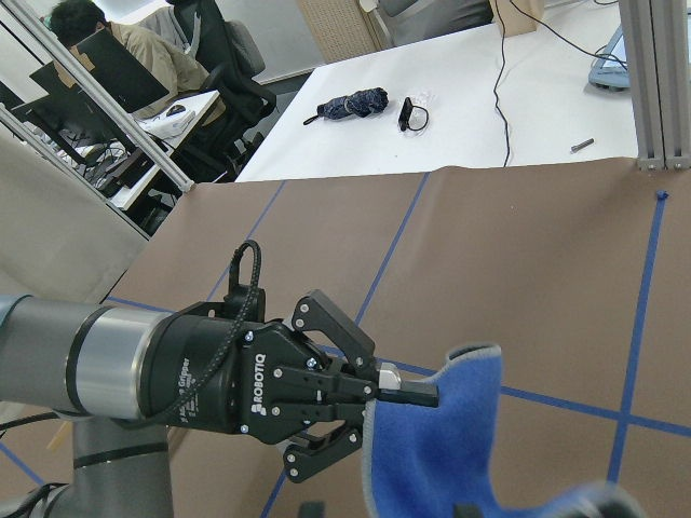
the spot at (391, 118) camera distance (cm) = 136.8
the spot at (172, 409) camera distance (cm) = 32.5
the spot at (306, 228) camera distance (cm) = 105.8
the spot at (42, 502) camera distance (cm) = 37.6
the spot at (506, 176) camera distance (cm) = 86.0
